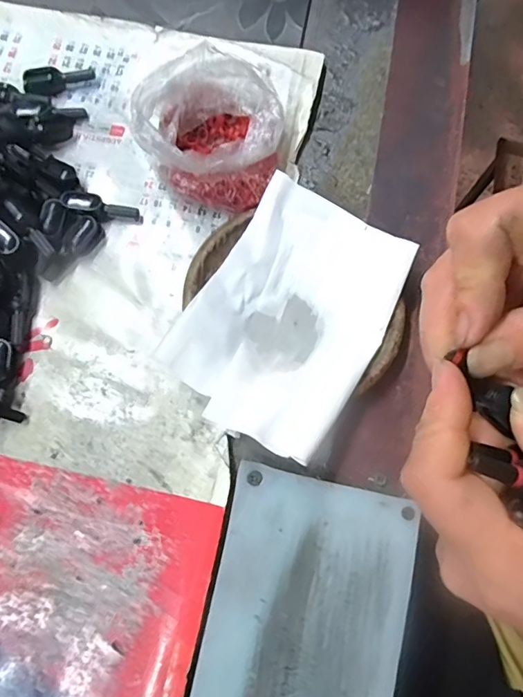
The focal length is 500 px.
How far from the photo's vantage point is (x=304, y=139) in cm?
30.0

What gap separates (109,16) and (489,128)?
931 millimetres

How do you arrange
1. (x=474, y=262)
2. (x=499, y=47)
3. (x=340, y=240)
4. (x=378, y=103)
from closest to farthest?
(x=474, y=262), (x=340, y=240), (x=378, y=103), (x=499, y=47)

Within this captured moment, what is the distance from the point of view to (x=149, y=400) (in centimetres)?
27.4

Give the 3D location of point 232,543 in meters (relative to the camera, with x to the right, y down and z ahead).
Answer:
(-0.015, 0.099, 0.254)

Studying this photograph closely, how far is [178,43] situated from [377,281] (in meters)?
0.200

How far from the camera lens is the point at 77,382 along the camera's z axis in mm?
278

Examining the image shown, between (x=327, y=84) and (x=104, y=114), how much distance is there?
0.140m

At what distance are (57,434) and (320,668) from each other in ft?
0.587

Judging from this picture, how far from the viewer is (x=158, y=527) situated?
0.856ft

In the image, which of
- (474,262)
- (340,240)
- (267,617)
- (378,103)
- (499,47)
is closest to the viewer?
(474,262)

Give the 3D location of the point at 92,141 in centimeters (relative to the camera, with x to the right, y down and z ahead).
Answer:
(-10.4, -12.7, 30.7)

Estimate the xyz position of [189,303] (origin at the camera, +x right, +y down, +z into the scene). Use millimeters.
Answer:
(-38, -24, 263)

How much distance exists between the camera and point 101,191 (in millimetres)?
298

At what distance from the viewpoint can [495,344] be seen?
6.84 inches

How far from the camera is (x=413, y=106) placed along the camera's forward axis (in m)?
0.302

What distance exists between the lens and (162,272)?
0.288m

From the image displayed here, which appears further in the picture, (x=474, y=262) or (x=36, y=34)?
(x=36, y=34)

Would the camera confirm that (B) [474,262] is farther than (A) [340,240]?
No

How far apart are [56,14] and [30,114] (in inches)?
3.14

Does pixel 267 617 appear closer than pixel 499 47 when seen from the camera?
Yes

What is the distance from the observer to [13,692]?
0.814 feet

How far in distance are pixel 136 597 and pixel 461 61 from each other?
1.184 ft
